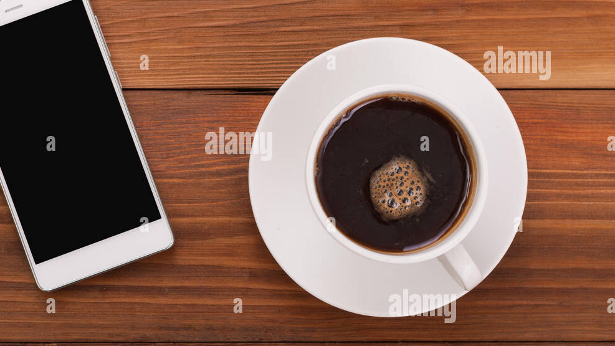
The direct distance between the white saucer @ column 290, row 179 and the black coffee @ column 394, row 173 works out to 5.3 cm.
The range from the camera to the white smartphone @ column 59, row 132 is 41.8 cm.
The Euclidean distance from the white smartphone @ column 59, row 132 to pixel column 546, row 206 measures 26.6 cm.
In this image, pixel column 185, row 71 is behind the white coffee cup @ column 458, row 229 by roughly 6.5 cm.
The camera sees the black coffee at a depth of 37.6 cm.
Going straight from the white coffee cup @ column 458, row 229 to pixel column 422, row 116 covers 5.6 cm.
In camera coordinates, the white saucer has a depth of 39.9 cm.
